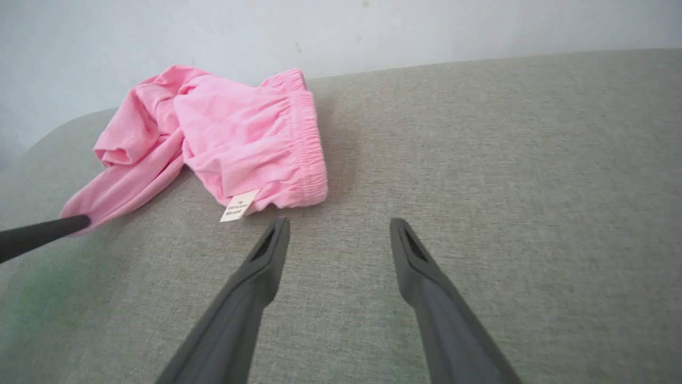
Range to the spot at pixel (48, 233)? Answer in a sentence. Looking through the camera, the spot at pixel (48, 233) is about 18.5 cm away.
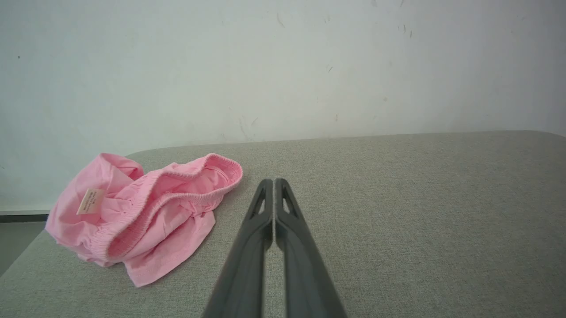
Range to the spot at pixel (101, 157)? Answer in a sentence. Looking through the camera, the spot at pixel (101, 157) is about 23.1 cm away.
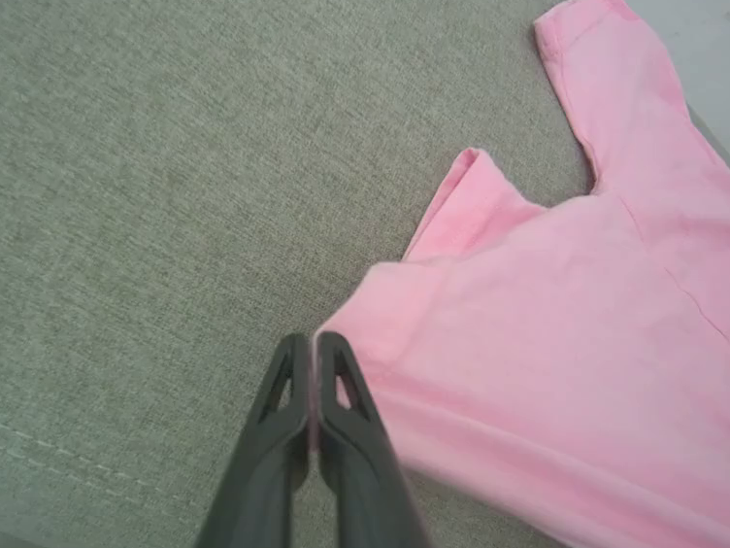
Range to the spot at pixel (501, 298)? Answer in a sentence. Looking through the camera, the spot at pixel (501, 298) is about 19.4 cm away.
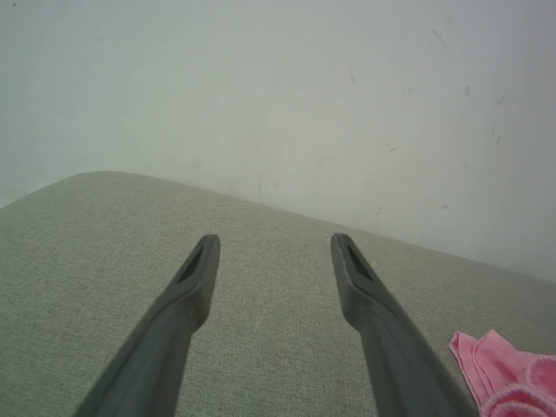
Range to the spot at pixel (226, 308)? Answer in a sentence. Looking through the camera, the spot at pixel (226, 308) is about 25.3 cm away.
